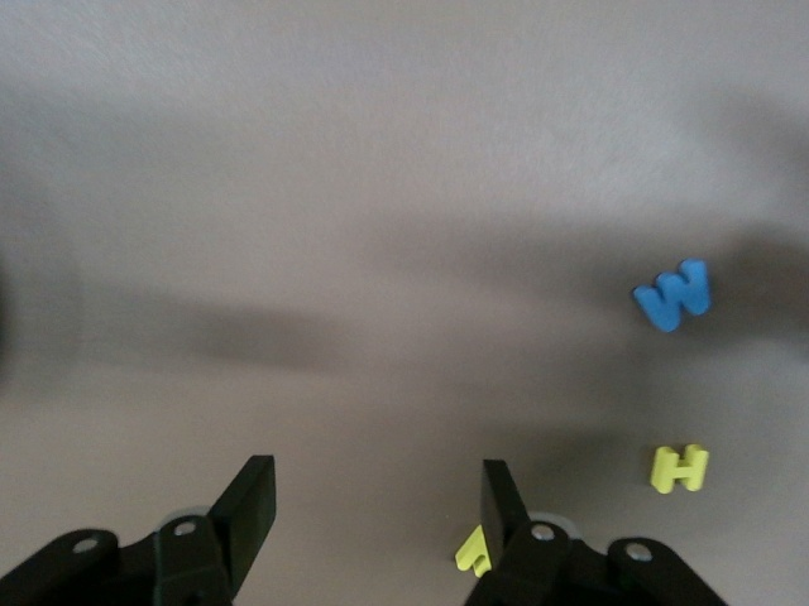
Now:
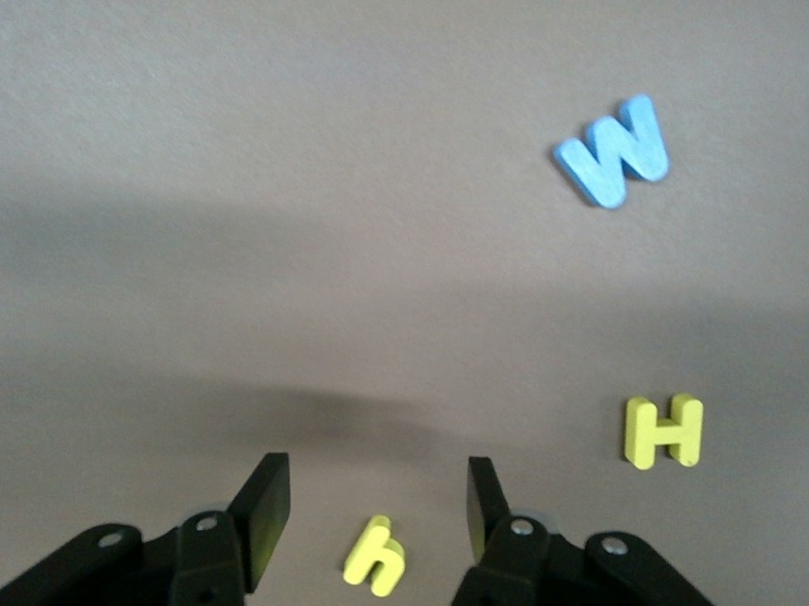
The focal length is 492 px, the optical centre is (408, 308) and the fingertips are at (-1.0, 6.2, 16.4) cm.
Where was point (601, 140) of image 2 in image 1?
[667, 290]
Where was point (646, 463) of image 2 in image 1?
[666, 489]
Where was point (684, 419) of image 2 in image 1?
[694, 462]
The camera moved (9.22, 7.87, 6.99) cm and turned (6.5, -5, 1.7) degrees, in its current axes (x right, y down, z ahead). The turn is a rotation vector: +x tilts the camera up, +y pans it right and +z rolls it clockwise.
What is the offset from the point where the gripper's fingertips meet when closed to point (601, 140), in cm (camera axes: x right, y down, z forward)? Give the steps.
Match in image 1: (667, 290)
Lens distortion: small
Corrected for the turn = (667, 290) rotated by (-6.5, 5, -1.7) degrees = (725, 338)
Parallax in y = 338 − 140 = 198 px
Pixels from centre = 338 − 308 = 30 px
Depth = (focal length × move down − pixels from centre × move ahead) ÷ parallax = (492 × 7.87 − 30 × 6.99) ÷ 198 = (3872.04 − 209.7) ÷ 198 = 3662.34 ÷ 198 = 18.5 cm
Right of the camera = (x − centre x) × depth ÷ focal length = (601 − 408) × 18.5 ÷ 492 = 7.3 cm
Down from the camera = (y − centre y) × depth ÷ focal length = (140 − 308) × 18.5 ÷ 492 = -6.3 cm
Offset = (right, down, depth) − fingertips = (7.3, -6.3, 18.5) − (-1.0, 6.2, 16.4) = (8.3, -12.5, 2.1) cm
Between the fingers? no
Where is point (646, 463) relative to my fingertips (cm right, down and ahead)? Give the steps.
Match in image 1: (666, 489)
Lens distortion: small
Corrected for the turn = (666, 489) rotated by (-6.5, 5, -1.7) degrees = (746, 558)
Parallax in x = 746 − 646 = 100 px
Pixels from centre = 746 − 408 = 338 px
Depth = (focal length × move right − pixels from centre × move ahead) ÷ parallax = (492 × 9.22 − 338 × 6.99) ÷ 100 = (4536.24 − 2362.62) ÷ 100 = 2173.62 ÷ 100 = 21.7 cm
Right of the camera ≈ 10.7 cm
Down from the camera ≈ 7.0 cm
Offset = (right, down, depth) − fingertips = (10.7, 7.0, 21.7) − (-1.0, 6.2, 16.4) = (11.7, 0.8, 5.3) cm
Between the fingers? no
